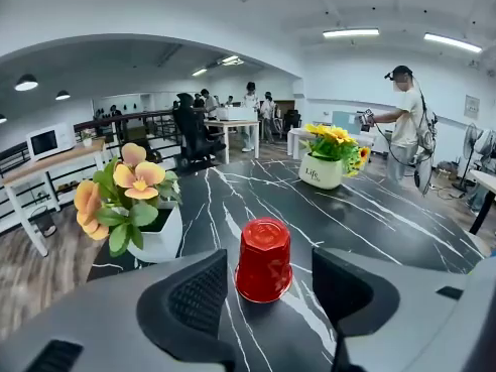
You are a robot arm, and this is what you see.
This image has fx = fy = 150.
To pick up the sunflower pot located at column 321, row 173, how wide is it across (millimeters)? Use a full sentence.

The sunflower pot located at column 321, row 173 is roughly 72 millimetres across.

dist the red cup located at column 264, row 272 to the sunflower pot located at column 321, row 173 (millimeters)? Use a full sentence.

The 3D distance between the red cup located at column 264, row 272 and the sunflower pot located at column 321, row 173 comes to 317 millimetres.

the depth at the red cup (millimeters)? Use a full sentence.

The range from the camera to the red cup is 138 millimetres.

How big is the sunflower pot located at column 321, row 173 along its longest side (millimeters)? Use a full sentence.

A ruler laid along the sunflower pot located at column 321, row 173 would read about 117 millimetres.

